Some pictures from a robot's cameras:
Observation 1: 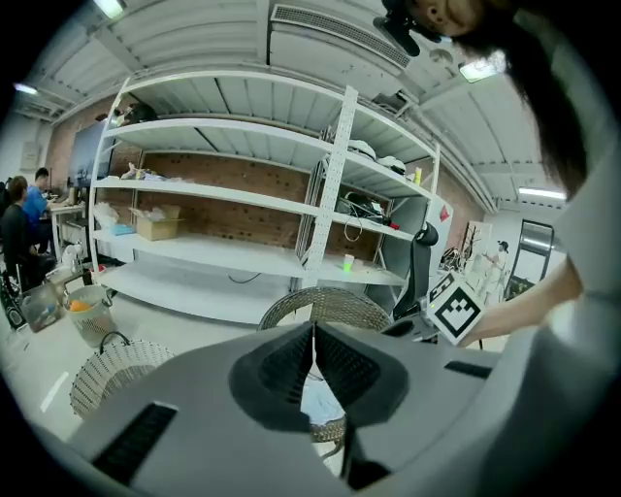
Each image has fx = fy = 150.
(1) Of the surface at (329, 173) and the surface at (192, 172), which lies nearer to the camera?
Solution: The surface at (329, 173) is closest.
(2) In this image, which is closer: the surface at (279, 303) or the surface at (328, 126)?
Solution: That's the surface at (279, 303).
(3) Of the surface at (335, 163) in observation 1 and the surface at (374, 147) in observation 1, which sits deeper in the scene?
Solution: The surface at (374, 147) in observation 1.
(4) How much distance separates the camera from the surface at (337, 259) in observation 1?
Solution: I'd estimate 1.506 m.
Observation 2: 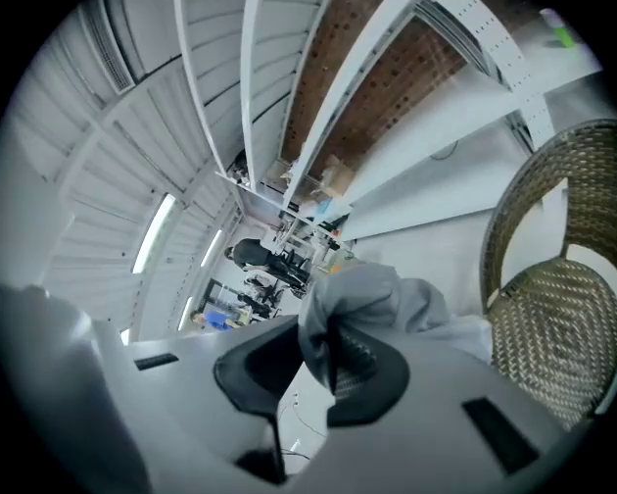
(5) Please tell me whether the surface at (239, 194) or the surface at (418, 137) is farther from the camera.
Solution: The surface at (239, 194).
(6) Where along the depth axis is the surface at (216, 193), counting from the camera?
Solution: The camera is 3.556 m from the surface at (216, 193).
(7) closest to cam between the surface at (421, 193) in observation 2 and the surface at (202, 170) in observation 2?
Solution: The surface at (421, 193) in observation 2, it seems.
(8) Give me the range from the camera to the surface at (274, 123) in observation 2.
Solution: Roughly 1.087 m.
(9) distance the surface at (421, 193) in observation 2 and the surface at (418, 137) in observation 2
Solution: ~0.526 m
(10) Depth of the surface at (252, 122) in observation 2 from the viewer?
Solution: Its depth is about 0.745 m.
